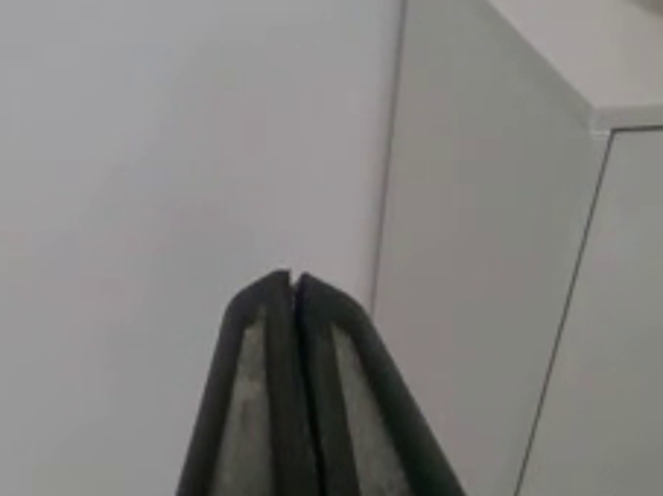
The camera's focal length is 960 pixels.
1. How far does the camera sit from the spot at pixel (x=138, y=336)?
I'd say 844 mm.
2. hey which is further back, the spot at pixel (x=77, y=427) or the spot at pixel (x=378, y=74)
The spot at pixel (x=77, y=427) is further away.
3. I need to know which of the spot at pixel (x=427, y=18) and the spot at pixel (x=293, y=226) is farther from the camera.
The spot at pixel (x=293, y=226) is the more distant one.
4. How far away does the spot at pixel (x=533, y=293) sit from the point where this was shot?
I'd say 519 mm.
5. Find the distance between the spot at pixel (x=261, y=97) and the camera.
747 mm or so.
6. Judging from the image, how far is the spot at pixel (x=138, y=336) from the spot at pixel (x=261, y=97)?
About 248 mm, straight-line.
